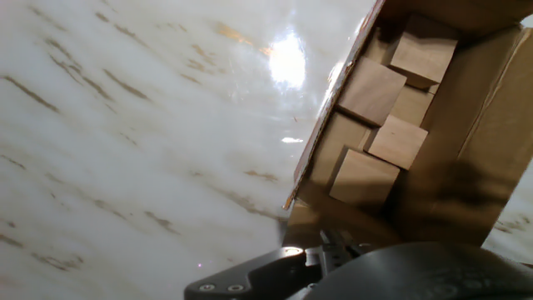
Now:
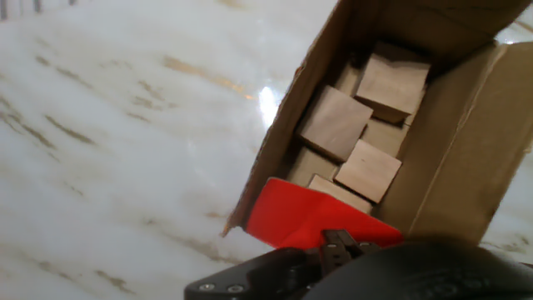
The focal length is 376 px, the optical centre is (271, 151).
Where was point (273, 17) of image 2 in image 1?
out of view
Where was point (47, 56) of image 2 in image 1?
[107, 12]
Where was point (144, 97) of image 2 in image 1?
[196, 61]
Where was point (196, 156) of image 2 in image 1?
[241, 119]
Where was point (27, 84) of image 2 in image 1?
[87, 38]
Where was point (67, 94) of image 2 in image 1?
[125, 51]
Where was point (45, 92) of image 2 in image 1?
[104, 47]
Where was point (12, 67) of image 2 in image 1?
[72, 19]
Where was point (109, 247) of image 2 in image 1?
[159, 193]
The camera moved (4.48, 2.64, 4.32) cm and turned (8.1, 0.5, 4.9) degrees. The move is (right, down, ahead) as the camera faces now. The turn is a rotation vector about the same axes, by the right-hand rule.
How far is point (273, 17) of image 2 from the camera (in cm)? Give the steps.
Same point in image 1: out of view, so can't triangulate
Depth by eye: about 44.8 cm
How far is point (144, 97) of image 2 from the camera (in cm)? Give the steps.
Same point in image 1: (196, 61)
Lens distortion: small
Without the rotation = (196, 61) rotated by (-8.1, -0.5, -4.9) degrees = (189, 122)
Parallax in x = 189 - 144 = 45 px
Pixels from centre = 189 - 271 = -82 px
Depth = (focal length * move right - pixels from centre * move ahead) / parallax = (376 * 4.48 - (-82) * 4.32) / 45 = (1684.48 - (-354.24)) / 45 = 2038.72 / 45 = 45.3 cm
